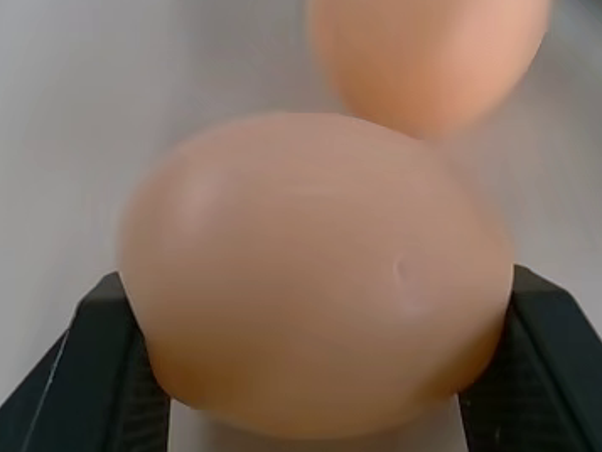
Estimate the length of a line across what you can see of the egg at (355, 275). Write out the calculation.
Real size ≈ 4.6 cm
Edges: (120, 275), (511, 275)
Size in the image = 511 − 120 = 391 px
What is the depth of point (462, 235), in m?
0.076
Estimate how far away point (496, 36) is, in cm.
9.3
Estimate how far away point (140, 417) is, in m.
0.068
